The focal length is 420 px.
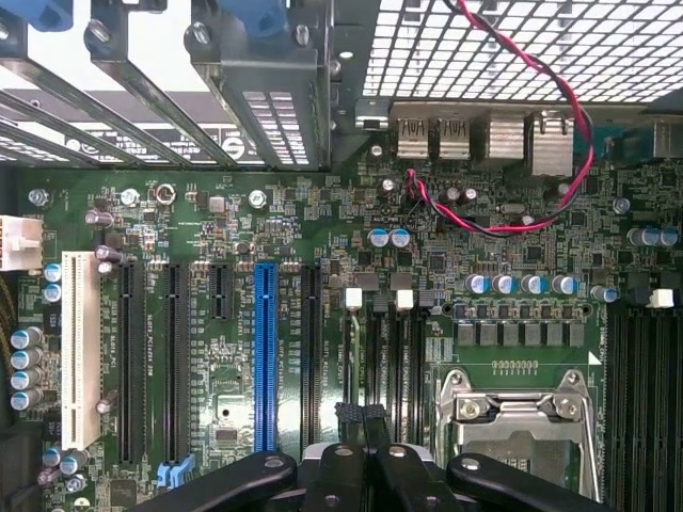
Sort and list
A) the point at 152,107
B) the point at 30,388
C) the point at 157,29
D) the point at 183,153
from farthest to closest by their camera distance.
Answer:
the point at 30,388, the point at 183,153, the point at 152,107, the point at 157,29

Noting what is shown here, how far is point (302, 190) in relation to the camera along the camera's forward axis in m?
0.194

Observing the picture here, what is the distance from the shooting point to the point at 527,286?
190 millimetres

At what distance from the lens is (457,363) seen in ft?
0.645

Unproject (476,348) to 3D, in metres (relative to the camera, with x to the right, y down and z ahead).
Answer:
(0.064, 0.041, 0.197)

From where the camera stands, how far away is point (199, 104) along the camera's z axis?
4.44 inches

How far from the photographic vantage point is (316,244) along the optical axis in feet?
0.639

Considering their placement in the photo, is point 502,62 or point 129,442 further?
point 129,442

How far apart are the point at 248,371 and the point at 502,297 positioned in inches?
4.87

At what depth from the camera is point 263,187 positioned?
0.636 ft

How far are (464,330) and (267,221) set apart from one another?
0.103 m

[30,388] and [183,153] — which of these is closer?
[183,153]

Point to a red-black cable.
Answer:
[584, 129]

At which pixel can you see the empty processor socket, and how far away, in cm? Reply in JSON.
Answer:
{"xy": [517, 421], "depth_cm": 19.0}

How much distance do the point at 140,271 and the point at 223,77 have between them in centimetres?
12.5

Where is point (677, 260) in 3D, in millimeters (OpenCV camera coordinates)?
(161, 0, 199)

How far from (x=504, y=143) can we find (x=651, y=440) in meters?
0.158

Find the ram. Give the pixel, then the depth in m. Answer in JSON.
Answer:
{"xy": [352, 352], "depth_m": 0.194}

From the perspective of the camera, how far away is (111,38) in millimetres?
85

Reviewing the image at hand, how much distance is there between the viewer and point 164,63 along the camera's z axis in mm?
92
